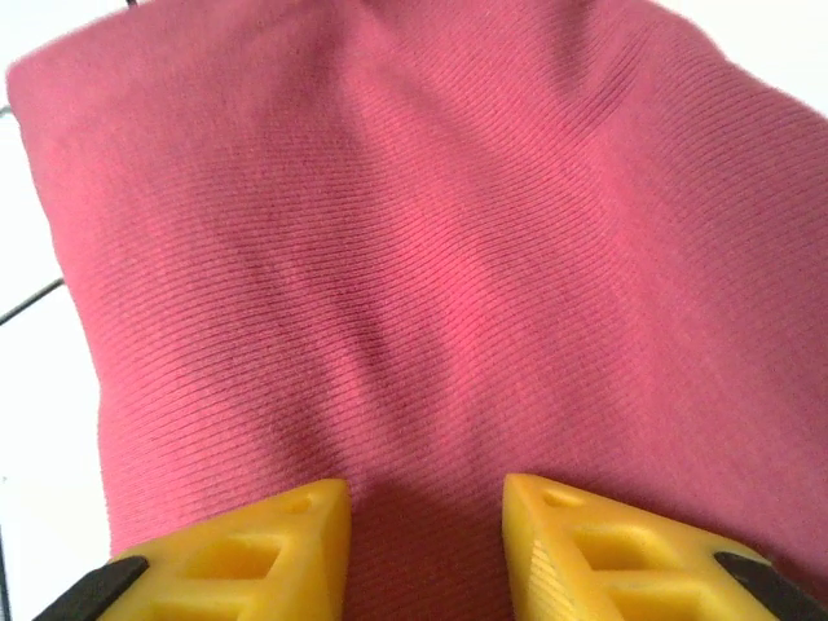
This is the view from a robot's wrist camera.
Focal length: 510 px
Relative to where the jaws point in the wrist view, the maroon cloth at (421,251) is 34 mm up.
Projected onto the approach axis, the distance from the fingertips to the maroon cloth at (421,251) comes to 41 mm.
